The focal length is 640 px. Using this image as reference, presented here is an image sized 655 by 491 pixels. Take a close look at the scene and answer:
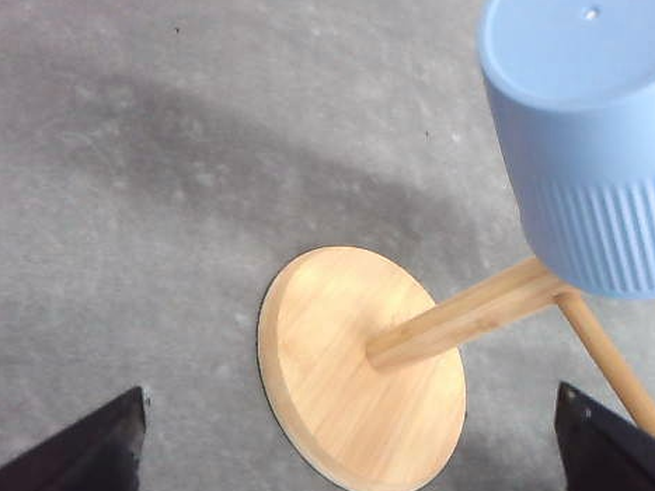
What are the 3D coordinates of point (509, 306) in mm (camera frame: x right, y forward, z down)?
(89, 306, 30)

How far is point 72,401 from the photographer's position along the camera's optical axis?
0.934 feet

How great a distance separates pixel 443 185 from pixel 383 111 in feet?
0.265

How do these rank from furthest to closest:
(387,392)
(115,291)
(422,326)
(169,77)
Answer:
(169,77), (387,392), (422,326), (115,291)

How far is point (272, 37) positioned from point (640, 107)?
374 millimetres

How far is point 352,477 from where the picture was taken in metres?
0.342

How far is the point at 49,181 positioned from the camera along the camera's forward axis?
32.6 centimetres

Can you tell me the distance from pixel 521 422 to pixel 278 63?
319 millimetres

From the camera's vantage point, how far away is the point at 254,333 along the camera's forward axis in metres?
0.357

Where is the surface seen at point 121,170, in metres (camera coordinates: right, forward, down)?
(-0.113, 0.355, -0.041)

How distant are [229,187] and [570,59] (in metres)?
0.263

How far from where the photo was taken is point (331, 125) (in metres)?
0.483

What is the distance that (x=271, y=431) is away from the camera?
33.5 cm

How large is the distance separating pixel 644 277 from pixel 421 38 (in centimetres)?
48.0

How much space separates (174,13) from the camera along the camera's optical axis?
436mm

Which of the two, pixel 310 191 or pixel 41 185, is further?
pixel 310 191

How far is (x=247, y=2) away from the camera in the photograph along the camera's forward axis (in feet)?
1.608

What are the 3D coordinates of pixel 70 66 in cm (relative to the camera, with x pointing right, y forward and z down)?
(-14.4, 36.6, -10.0)

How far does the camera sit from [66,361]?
0.291 m

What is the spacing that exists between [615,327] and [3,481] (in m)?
0.605

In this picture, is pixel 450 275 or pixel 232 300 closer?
pixel 232 300

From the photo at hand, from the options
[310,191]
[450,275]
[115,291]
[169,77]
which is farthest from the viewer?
[450,275]
